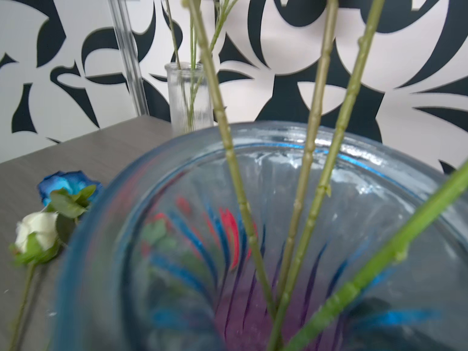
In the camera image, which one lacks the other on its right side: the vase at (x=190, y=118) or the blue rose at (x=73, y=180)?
the vase
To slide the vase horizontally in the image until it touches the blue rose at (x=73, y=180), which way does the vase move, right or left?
left
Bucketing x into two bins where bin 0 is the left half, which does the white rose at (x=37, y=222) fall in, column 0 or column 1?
column 0
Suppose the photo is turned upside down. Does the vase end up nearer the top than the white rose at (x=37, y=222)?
no
